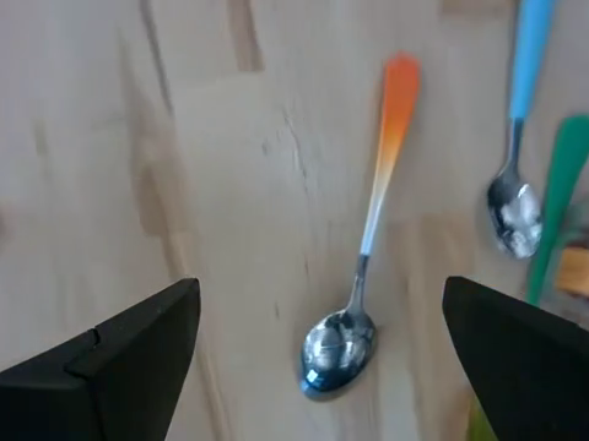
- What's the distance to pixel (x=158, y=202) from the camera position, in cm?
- approximately 17.7 centimetres
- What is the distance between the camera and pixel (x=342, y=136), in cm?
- approximately 18.7 centimetres
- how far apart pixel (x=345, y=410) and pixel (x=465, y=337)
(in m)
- approximately 0.123 metres
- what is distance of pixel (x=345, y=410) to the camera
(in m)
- approximately 0.197 metres
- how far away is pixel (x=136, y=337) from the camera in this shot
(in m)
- approximately 0.071 metres
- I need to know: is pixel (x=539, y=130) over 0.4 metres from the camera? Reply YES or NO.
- NO
